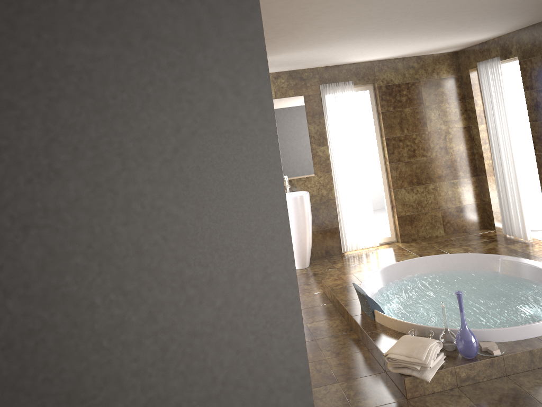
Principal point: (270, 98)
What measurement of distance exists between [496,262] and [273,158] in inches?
137

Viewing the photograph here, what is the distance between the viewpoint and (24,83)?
2058 millimetres

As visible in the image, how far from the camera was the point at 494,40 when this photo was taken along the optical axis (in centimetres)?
571

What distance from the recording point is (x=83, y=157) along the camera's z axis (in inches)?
81.2

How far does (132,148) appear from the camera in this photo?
82.6 inches

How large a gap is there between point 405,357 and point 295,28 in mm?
2378

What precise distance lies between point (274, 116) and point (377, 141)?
14.5 feet

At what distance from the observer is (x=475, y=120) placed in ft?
20.7

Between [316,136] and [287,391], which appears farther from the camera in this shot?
[316,136]

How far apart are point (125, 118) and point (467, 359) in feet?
8.57

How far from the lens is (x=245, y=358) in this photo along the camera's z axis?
2.08 metres

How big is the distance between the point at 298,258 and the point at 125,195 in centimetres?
396

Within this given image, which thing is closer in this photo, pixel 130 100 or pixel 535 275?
pixel 130 100

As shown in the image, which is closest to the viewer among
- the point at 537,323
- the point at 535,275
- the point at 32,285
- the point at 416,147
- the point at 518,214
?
the point at 32,285

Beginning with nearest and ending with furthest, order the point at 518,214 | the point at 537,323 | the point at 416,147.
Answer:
the point at 537,323 → the point at 518,214 → the point at 416,147

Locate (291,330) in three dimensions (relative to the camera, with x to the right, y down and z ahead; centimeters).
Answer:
(10, 108, 212)

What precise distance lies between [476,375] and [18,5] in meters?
3.34

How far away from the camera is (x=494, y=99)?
581cm

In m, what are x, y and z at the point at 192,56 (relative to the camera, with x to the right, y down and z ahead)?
(-0.37, -0.20, 2.17)

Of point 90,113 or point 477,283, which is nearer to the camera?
point 90,113

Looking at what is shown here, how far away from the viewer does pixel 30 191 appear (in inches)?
79.5

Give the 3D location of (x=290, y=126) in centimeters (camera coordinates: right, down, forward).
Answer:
(26, 37, 608)

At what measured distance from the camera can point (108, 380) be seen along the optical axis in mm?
1995
